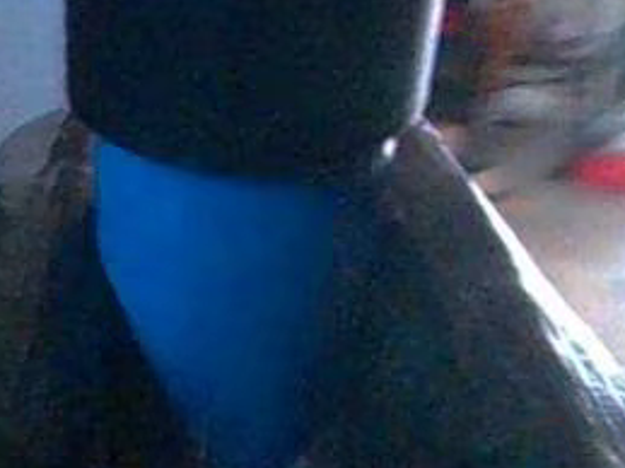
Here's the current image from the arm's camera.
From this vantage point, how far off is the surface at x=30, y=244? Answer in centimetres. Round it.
6 centimetres
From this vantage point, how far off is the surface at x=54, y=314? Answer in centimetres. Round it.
6 centimetres
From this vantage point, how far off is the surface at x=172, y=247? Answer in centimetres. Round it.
6 centimetres
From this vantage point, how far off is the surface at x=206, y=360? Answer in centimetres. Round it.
7 centimetres
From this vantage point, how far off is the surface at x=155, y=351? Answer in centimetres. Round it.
7 centimetres
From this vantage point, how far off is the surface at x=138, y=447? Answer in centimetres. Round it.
7 centimetres
